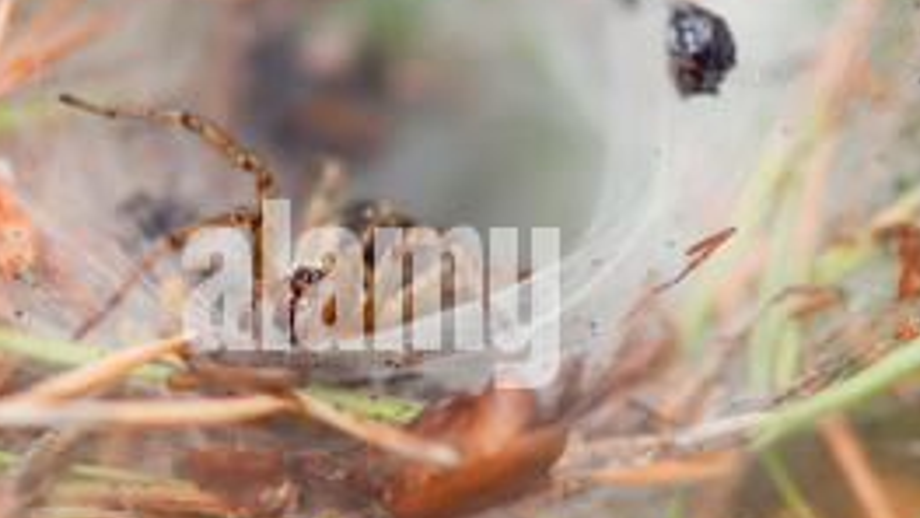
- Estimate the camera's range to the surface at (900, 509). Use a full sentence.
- The camera sees the surface at (900, 509) at a depth of 0.098 m.
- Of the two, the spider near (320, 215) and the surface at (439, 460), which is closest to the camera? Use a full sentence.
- Between the surface at (439, 460) and the spider near (320, 215), the nearer to the camera turns out to be the surface at (439, 460).
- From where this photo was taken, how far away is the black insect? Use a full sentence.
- Relative to the camera, the black insect sits at a depth of 0.099 m.
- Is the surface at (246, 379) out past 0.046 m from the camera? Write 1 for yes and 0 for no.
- 1
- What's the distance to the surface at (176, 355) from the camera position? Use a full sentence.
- Along the camera's viewing axis, the surface at (176, 355) is 0.087 m out.
